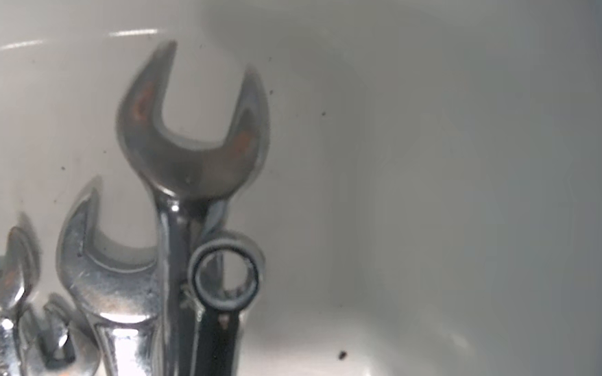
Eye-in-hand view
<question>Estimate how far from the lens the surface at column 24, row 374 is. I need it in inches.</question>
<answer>4.7 inches</answer>
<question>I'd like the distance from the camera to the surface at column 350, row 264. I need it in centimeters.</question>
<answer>13.1 centimeters</answer>
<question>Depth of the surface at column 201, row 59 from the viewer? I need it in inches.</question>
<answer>4.5 inches</answer>
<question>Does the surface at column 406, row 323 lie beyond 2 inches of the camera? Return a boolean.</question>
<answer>True</answer>
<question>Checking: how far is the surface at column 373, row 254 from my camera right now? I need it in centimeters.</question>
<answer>13.2 centimeters</answer>
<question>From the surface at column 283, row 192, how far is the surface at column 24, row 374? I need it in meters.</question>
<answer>0.090 meters</answer>
